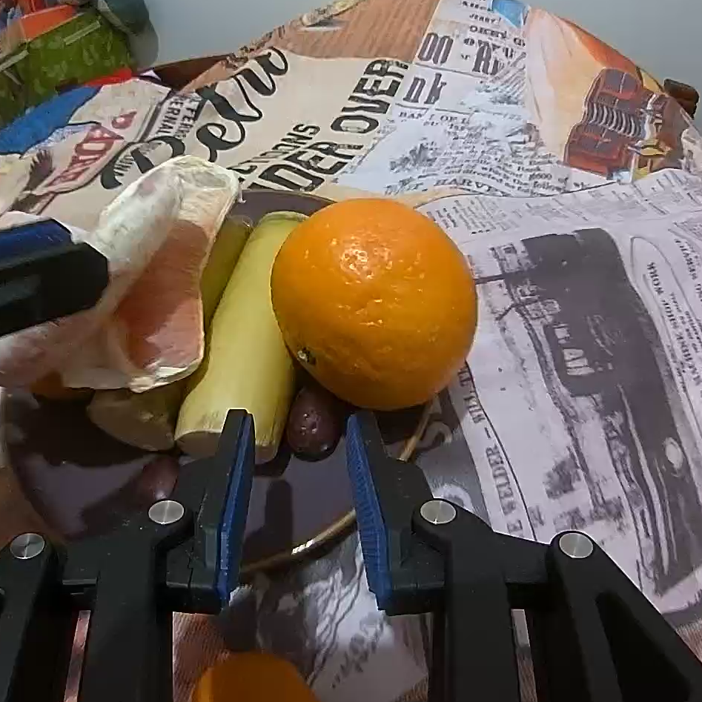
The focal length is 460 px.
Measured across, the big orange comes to 6.3 cm.
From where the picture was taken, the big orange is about 11.7 cm away.
